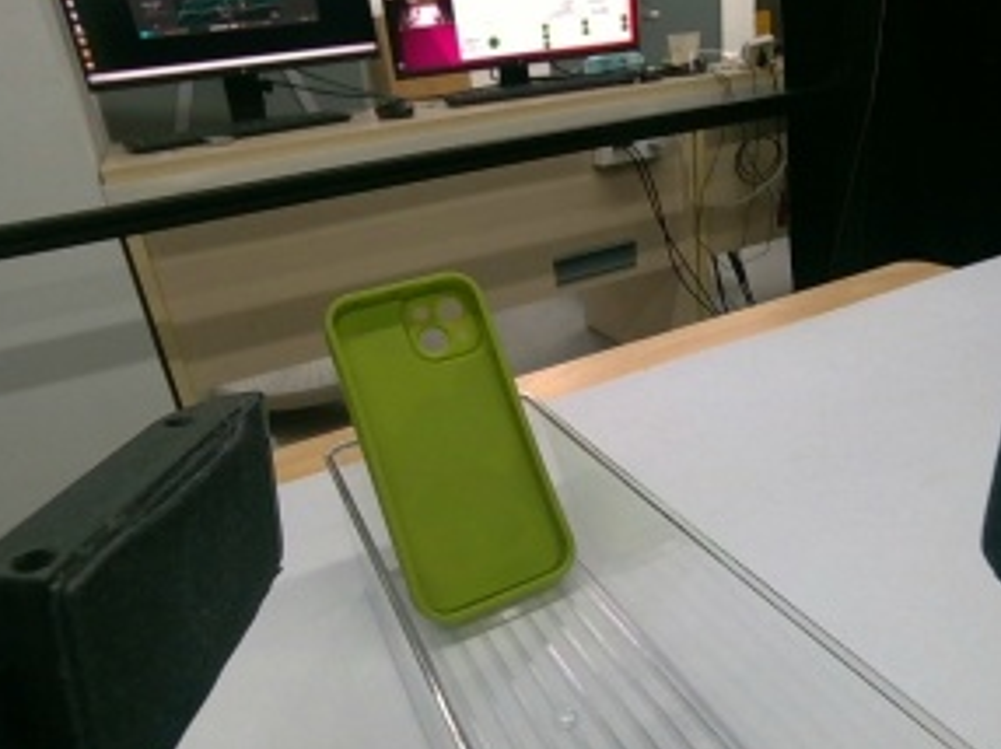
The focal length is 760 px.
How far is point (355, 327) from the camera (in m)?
0.352
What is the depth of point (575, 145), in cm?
123.8
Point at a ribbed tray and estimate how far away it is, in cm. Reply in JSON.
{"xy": [652, 680], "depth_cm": 29.1}
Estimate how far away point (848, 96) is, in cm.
143.3
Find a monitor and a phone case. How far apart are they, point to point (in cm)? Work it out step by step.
Monitor: pixel (488, 12), depth: about 176.0 cm
Phone case: pixel (481, 533), depth: about 33.9 cm
Gap across the image: about 91.7 cm
Depth gap = 176.0 - 33.9 = 142.1 cm
Distance = sqrt(gap across the image^2 + depth gap^2) = sqrt(91.7^2 + 142.1^2) = 169.1 cm
